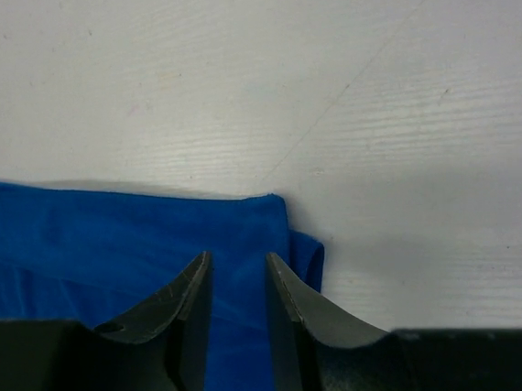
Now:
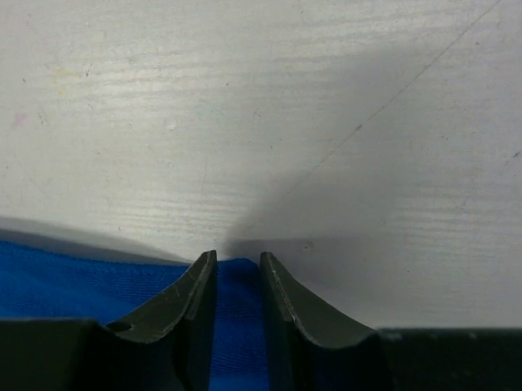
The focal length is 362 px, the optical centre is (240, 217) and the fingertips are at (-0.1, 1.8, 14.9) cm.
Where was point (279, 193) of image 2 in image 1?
[298, 137]
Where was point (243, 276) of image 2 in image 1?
[269, 207]
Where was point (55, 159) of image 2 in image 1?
[153, 133]
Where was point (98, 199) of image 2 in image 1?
[178, 157]
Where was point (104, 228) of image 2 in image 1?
[181, 178]
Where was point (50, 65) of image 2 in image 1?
[157, 72]
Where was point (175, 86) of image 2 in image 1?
[234, 77]
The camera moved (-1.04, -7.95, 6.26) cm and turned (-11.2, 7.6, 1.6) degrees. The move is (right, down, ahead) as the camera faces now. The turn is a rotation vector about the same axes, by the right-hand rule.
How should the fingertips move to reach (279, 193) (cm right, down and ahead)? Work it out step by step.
Match in image 1: (298, 137)
Lens distortion: small
With the camera's turn undone = (298, 137) rotated by (11.2, -7.6, -1.6) degrees = (248, 59)
Shift in y = 59 − 193 = -134 px
Pixels from centre = 59 − 217 = -158 px
Depth = (focal length × move down − pixels from centre × move ahead) ÷ shift = (362 × (-7.95) − (-158) × 6.26) ÷ (-134) = (-2877.9 − (-989.08)) ÷ (-134) = -1888.82 ÷ (-134) = 14.1 cm
Right of the camera = (x − centre x) × depth ÷ focal length = (279 − 240) × 14.1 ÷ 362 = 1.5 cm
Down from the camera = (y − centre y) × depth ÷ focal length = (193 − 217) × 14.1 ÷ 362 = -0.9 cm
From the fingertips = (right, down, depth) − fingertips = (1.5, -0.9, 14.1) − (-0.1, 1.8, 14.9) = (1.6, -2.7, -0.8) cm
Is that point where the fingertips would close? no
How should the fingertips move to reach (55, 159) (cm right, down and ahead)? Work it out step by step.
Match in image 1: (153, 133)
Lens distortion: small
With the camera's turn undone = (153, 133) rotated by (11.2, -7.6, -1.6) degrees = (88, 52)
Shift in y = 52 − 159 = -107 px
Pixels from centre = 52 − 217 = -165 px
Depth = (focal length × move down − pixels from centre × move ahead) ÷ shift = (362 × (-7.95) − (-165) × 6.26) ÷ (-107) = (-2877.9 − (-1032.9)) ÷ (-107) = -1845 ÷ (-107) = 17.2 cm
Right of the camera ≈ -8.9 cm
Down from the camera ≈ -2.8 cm
From the fingertips = (right, down, depth) − fingertips = (-8.9, -2.8, 17.2) − (-0.1, 1.8, 14.9) = (-8.8, -4.6, 2.3) cm
Is that point where the fingertips would close? no
